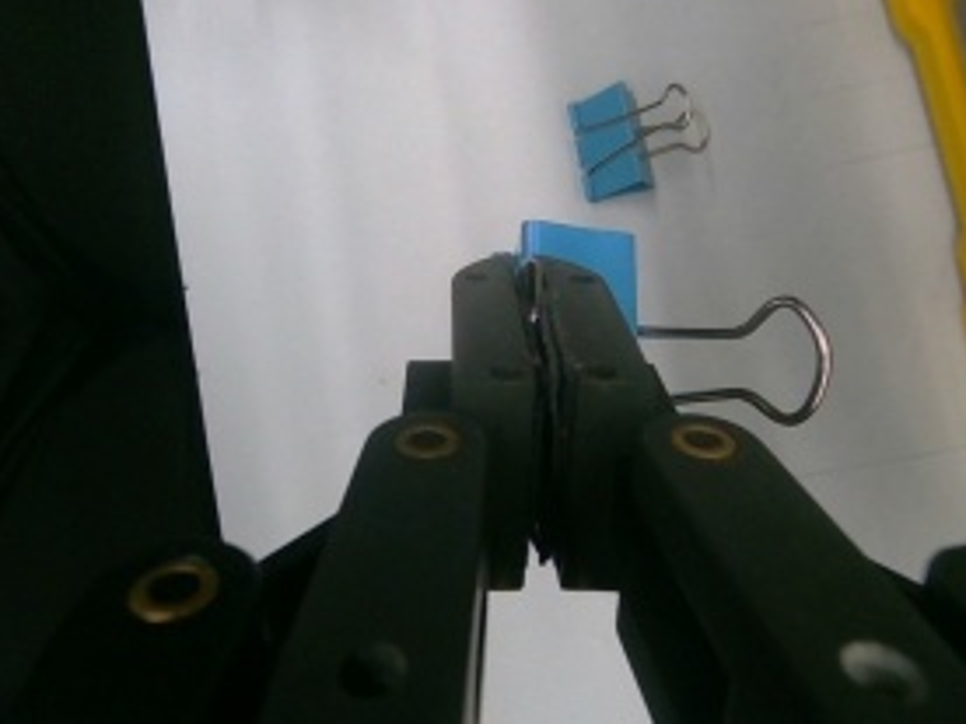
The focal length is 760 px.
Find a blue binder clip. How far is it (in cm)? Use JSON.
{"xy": [614, 155], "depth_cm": 30.1}
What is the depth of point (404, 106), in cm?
32.7
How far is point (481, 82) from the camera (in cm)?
32.6
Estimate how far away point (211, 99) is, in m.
0.336
